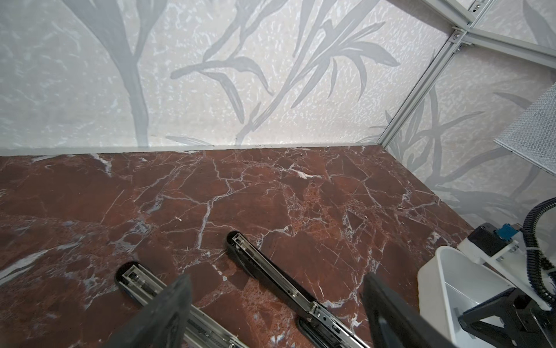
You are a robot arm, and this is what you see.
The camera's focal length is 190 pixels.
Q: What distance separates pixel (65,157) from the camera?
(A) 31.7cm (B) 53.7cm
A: A
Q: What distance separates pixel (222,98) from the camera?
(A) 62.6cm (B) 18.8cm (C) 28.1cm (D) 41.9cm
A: D
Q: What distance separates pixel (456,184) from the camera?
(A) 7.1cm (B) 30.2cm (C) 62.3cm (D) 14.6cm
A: C
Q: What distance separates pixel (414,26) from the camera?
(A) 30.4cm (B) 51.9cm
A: B
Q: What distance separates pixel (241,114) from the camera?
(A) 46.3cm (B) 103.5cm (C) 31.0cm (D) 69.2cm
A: A
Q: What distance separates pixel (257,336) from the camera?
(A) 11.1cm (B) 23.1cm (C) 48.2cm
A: B
